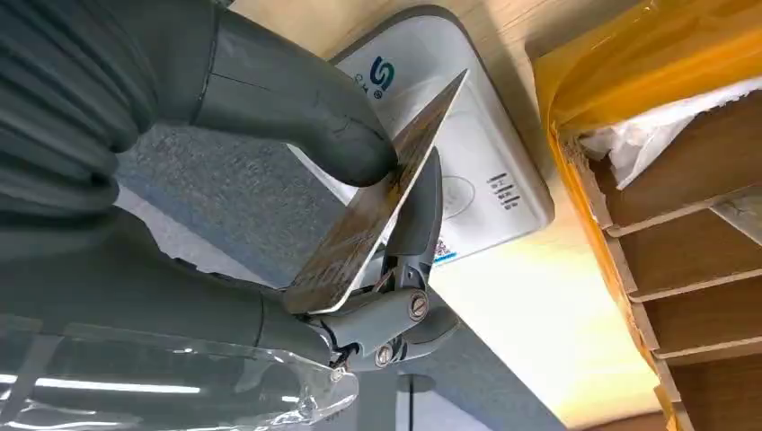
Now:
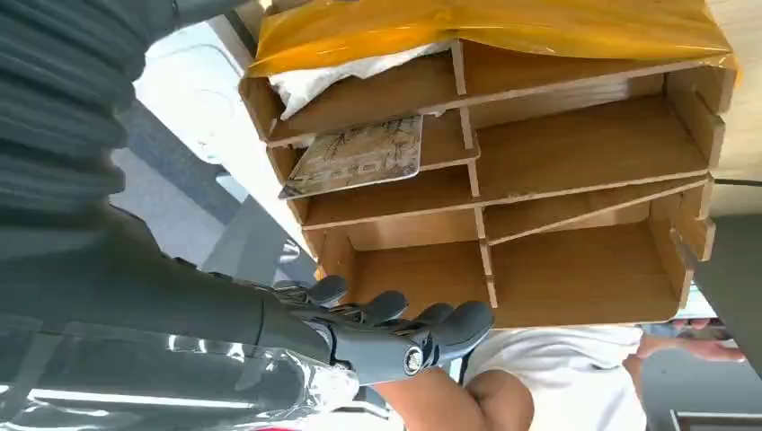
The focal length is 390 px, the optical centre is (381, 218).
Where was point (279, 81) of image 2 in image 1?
[630, 128]
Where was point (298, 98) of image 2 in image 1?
[652, 150]
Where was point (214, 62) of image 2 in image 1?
[464, 135]
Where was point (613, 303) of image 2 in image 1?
out of view
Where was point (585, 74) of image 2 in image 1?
out of view
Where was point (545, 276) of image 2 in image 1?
out of view
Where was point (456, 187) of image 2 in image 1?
out of view
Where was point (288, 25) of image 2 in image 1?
[600, 52]
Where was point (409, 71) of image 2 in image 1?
out of view
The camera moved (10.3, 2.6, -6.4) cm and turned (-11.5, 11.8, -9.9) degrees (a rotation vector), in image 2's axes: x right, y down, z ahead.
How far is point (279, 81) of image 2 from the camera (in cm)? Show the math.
Same point in image 1: (630, 128)
Lens distortion: small
Corrected for the turn = (630, 128) rotated by (11.5, -11.8, 9.9) degrees = (556, 92)
Shift in x = 556 - 279 = 277 px
Pixels from centre = 556 - 381 = 175 px
Depth = (focal length * move right - pixels from centre * move ahead) / shift = (390 * 10.3 - 175 * (-6.4)) / 277 = (4017 - (-1120)) / 277 = 5137 / 277 = 18.5 cm
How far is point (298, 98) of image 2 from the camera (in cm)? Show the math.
Same point in image 1: (652, 150)
Lens distortion: small
Corrected for the turn = (652, 150) rotated by (11.5, -11.8, 9.9) degrees = (568, 117)
Shift in x = 568 - 298 = 270 px
Pixels from centre = 568 - 381 = 187 px
Depth = (focal length * move right - pixels from centre * move ahead) / shift = (390 * 10.3 - 187 * (-6.4)) / 270 = (4017 - (-1196.8)) / 270 = 5213.8 / 270 = 19.3 cm
